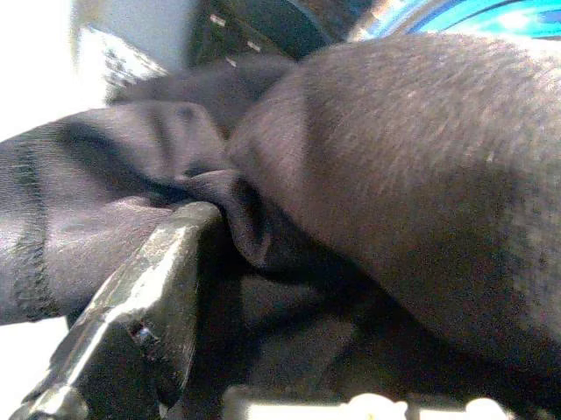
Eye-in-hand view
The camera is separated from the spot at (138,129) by 10.2 centimetres.
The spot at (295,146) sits 7.6 centimetres from the camera.
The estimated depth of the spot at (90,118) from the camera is 9.6 centimetres.
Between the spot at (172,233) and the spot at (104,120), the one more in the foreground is the spot at (172,233).
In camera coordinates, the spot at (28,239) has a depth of 8.5 centimetres.
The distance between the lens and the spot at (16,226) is 8.6 centimetres.
